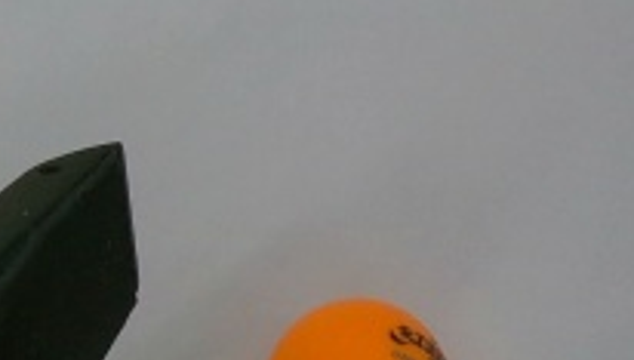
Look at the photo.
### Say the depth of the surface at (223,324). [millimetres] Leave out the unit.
169

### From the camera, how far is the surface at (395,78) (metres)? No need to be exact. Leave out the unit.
0.22

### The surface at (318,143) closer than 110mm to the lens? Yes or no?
No.

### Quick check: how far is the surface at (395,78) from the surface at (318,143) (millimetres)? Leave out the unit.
39

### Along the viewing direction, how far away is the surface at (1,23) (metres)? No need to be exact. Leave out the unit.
0.22

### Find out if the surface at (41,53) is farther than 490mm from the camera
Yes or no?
No.

